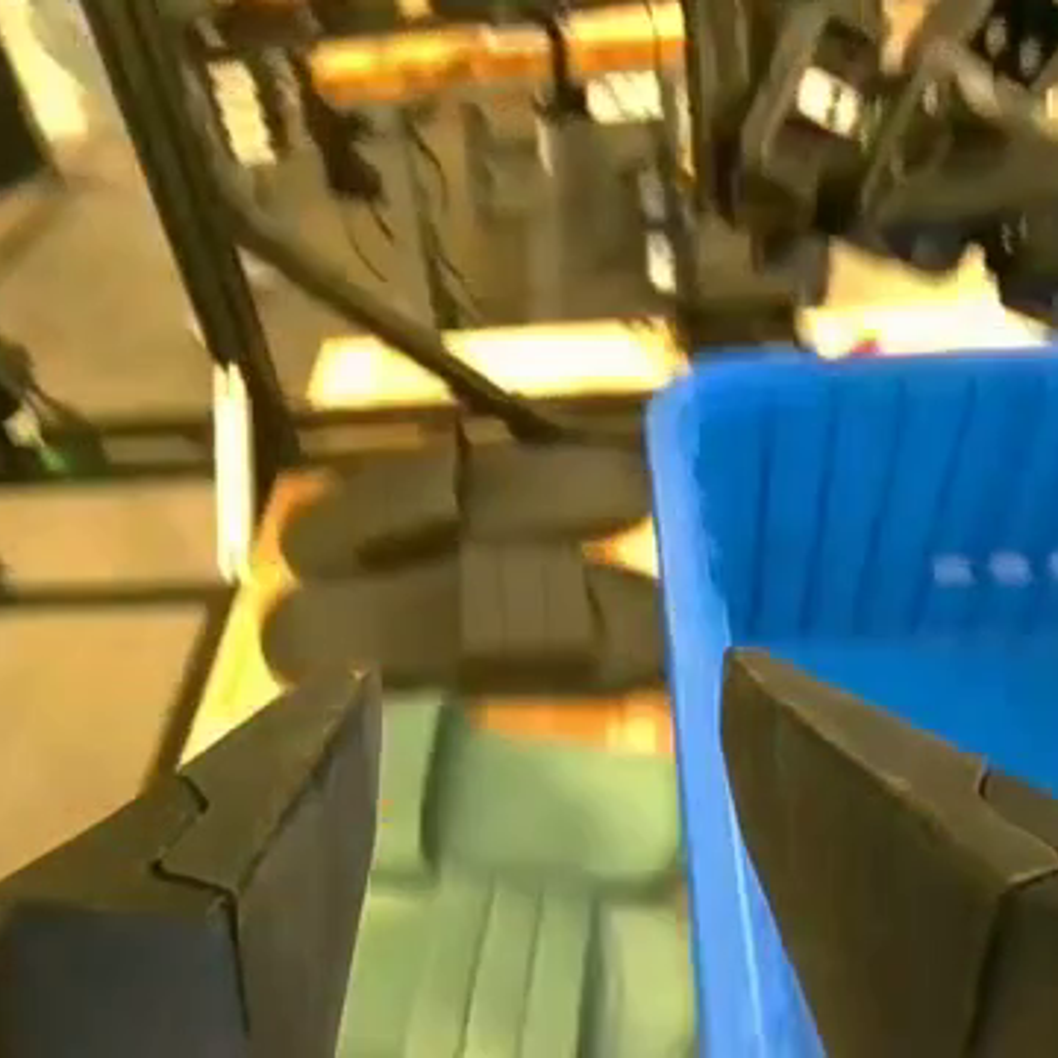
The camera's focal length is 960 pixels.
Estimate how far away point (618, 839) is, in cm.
49.2
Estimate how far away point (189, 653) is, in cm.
65.8
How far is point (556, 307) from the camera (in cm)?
207.2
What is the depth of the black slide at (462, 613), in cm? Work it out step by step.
True size ≈ 9.0 cm
Endpoints: (462, 548), (462, 692)
Size in pixels = 692 - 548 = 144 px
Distance = focal length * true size / size in pixels = 960 * 9.0 / 144 = 60.0 cm
